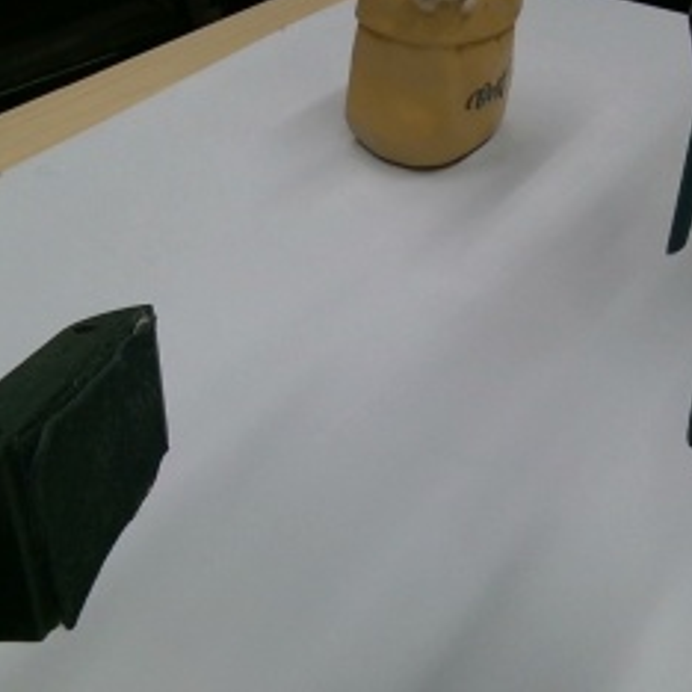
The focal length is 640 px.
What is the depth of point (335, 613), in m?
0.17
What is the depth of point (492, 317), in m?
0.25
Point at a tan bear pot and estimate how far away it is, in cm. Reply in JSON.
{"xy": [430, 66], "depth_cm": 27.4}
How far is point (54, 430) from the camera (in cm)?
7.0
